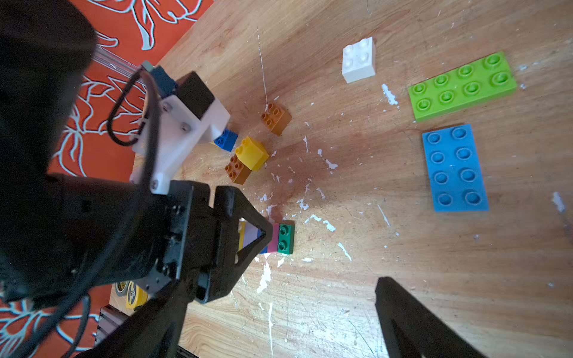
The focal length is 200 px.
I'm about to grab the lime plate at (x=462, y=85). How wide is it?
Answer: I'd estimate 33 millimeters.
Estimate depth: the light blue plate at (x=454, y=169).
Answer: About 160 millimeters.
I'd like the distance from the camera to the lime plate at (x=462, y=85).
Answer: It's roughly 168 millimeters from the lens.
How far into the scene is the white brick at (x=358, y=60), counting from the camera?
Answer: 219 millimeters from the camera.
